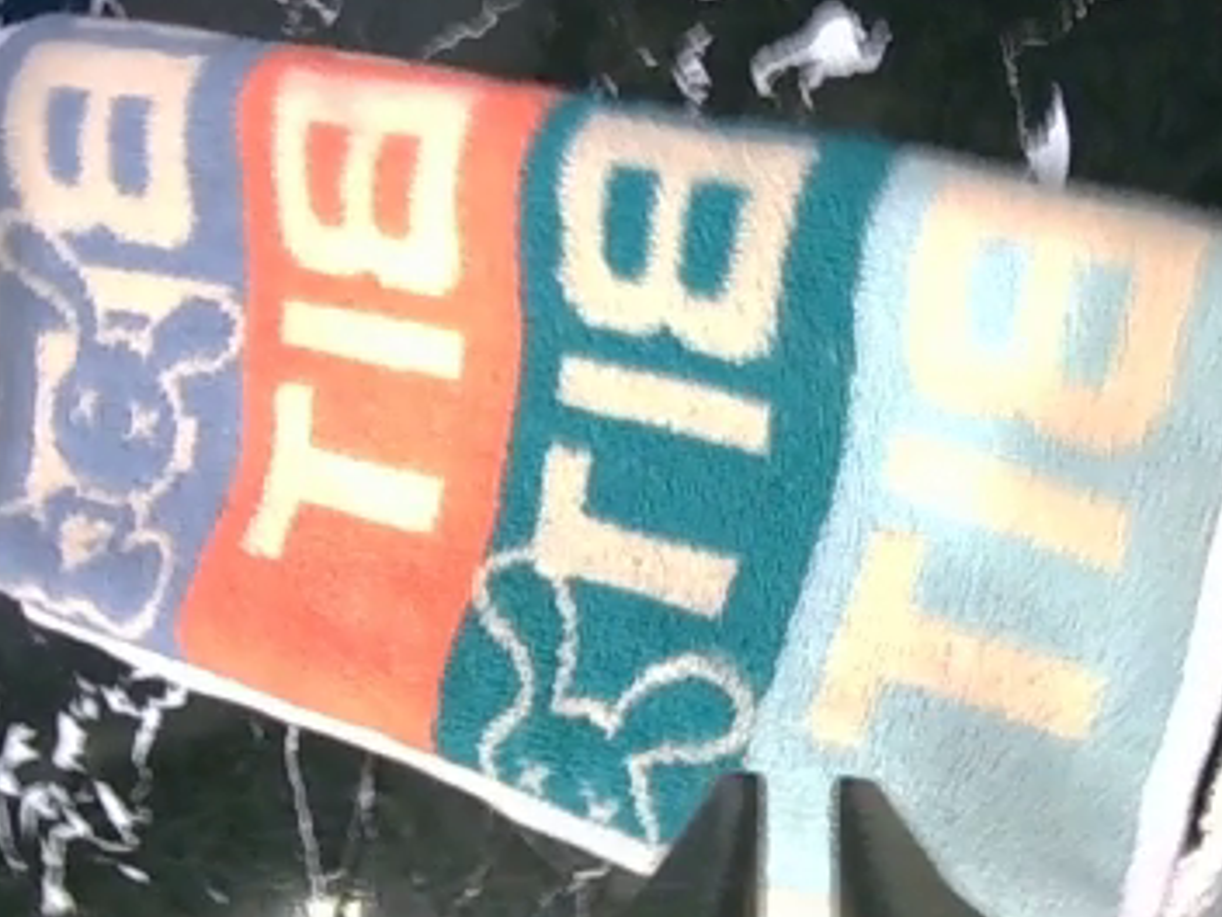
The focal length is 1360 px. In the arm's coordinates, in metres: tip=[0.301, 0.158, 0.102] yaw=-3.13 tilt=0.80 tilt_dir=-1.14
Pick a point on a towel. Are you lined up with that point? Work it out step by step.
Towel: at (584, 456)
Going straight down, the gripper lands at: (972, 691)
Offset right in the image ≈ -0.069 m
Offset up in the image ≈ 0.036 m
Image right, in the arm's axes = (cos(yaw), sin(yaw)) = (cos(-3.13), sin(-3.13)) = (-1.000, -0.012)
Image up, in the arm's axes = (-sin(yaw), cos(yaw)) = (0.012, -1.000)
Move = offset right · image right + offset up · image up = -0.069 · (-1.000, -0.012) + 0.036 · (0.012, -1.000) = (0.069, -0.035) m
New position = tip + move = (0.301, 0.158) + (0.069, -0.035) = (0.370, 0.123) m
Distance to move = √(0.069² + (-0.035)²) = 0.077 m
Lined up (within 0.02 m)? 0.077 ≥ 0.02, so no
